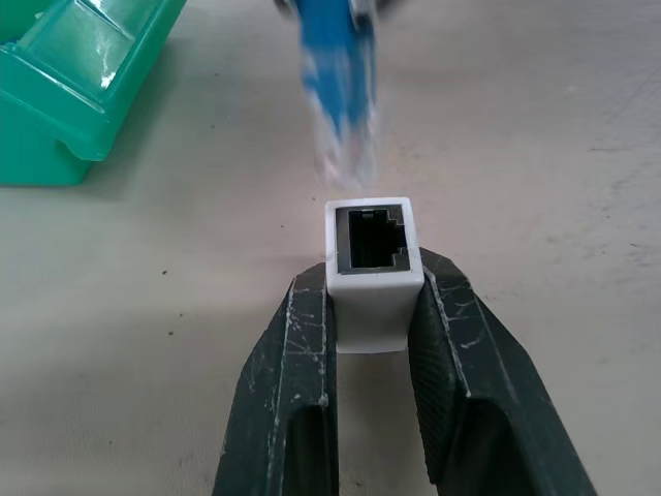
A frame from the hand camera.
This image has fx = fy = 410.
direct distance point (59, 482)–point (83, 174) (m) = 0.09
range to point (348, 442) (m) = 0.08
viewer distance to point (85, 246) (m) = 0.12
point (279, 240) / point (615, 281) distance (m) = 0.09
